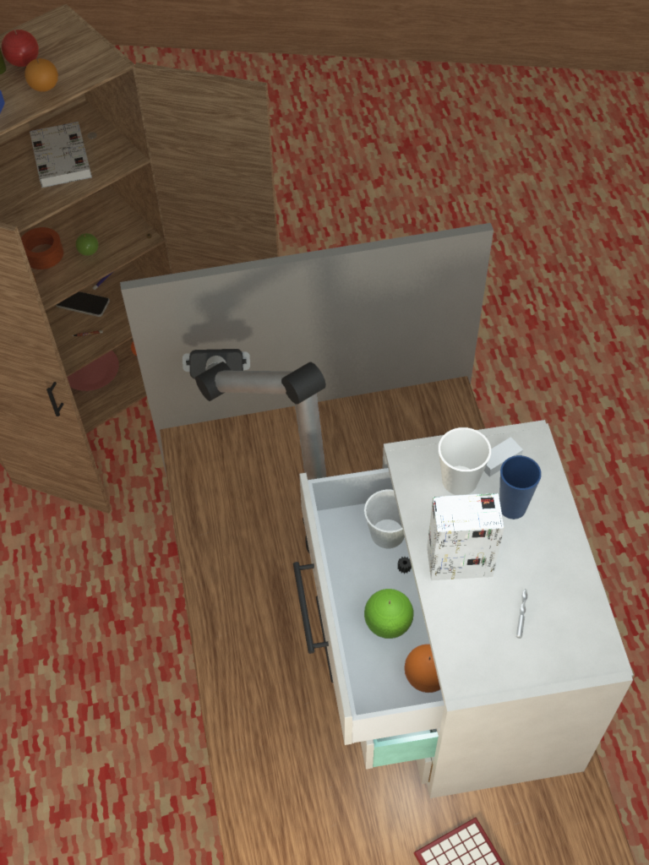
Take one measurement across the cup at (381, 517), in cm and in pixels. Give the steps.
True span ~ 10.0 cm
Endpoints: (376, 492), (389, 547)
Apparent span = sqrt((389 - 376)**2 + (547 - 492)**2) = 57 px
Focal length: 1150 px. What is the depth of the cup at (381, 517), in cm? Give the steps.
Distance from the camera = focal length * true span / apparent span = 1150 * 10.0 / 57 = 201.8 cm
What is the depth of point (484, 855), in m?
2.032
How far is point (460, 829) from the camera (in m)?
2.058
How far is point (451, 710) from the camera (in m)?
1.742
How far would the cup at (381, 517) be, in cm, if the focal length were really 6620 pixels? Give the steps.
Distance from the camera = focal length * true span / apparent span = 6620 * 10.0 / 57 = 1161.4 cm
